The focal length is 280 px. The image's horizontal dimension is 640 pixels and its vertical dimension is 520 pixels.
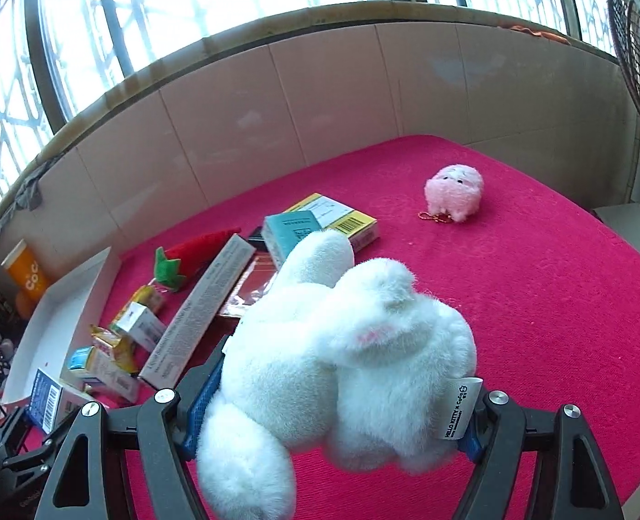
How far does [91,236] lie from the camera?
44.4 centimetres

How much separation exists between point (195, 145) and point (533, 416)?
0.528m

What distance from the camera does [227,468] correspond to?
5.2 cm

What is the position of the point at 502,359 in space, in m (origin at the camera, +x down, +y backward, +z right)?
(0.066, -0.151, 0.121)

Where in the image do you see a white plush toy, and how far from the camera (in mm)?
(347,352), 67 mm

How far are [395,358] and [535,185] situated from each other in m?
0.355

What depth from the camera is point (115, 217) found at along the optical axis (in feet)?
1.465

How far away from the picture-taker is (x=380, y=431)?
6.2 centimetres

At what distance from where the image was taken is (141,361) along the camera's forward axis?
239mm

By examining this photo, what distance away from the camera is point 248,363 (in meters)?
0.074

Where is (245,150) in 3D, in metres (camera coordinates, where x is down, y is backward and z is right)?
(-0.193, -0.461, -0.131)

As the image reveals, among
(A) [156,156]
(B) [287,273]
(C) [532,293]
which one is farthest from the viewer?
(A) [156,156]

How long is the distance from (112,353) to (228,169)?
363 millimetres

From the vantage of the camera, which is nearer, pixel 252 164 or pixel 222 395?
pixel 222 395

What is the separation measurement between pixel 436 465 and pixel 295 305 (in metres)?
0.069

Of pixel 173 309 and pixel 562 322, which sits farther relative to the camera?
pixel 173 309

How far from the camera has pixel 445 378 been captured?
6.2cm

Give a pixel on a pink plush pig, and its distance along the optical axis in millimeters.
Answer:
(455, 192), 252 millimeters

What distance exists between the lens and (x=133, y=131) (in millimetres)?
377
